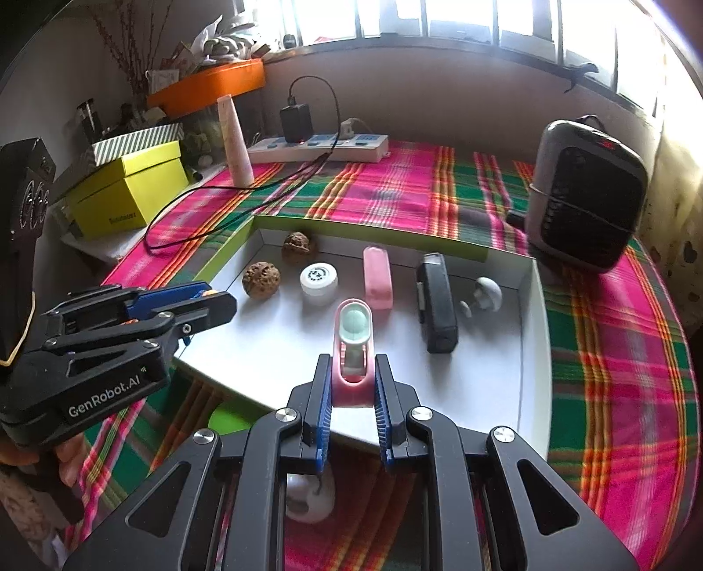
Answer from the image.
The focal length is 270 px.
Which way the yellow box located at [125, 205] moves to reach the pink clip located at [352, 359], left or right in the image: right.
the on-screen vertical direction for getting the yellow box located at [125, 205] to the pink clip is down
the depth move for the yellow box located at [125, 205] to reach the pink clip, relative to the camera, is closer
